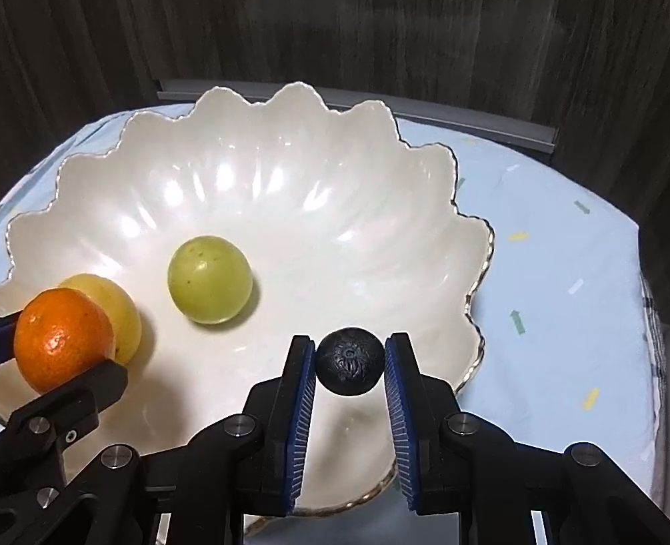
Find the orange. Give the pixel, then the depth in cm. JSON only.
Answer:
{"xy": [63, 339], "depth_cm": 12.3}

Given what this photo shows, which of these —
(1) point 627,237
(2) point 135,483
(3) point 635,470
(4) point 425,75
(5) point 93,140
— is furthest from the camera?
(4) point 425,75

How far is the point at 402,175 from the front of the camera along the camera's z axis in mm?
237

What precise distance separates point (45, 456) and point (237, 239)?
20.0cm

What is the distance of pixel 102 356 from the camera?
0.134 m

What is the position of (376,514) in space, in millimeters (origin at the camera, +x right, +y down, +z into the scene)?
(18, 114, 168)

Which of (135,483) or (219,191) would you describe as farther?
(219,191)

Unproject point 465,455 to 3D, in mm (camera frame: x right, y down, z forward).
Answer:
(24, 35, 70)

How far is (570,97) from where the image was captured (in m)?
0.380

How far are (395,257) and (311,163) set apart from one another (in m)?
0.090

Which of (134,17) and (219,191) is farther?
(134,17)

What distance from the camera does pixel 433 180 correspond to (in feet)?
0.719

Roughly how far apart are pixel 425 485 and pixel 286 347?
0.162 meters

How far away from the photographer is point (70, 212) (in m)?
0.240

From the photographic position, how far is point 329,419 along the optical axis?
0.189 meters

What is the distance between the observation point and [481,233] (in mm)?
181

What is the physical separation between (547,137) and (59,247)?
51.0 centimetres

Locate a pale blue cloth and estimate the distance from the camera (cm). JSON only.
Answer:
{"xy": [556, 246], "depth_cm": 25.0}

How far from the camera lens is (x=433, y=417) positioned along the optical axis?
81 mm
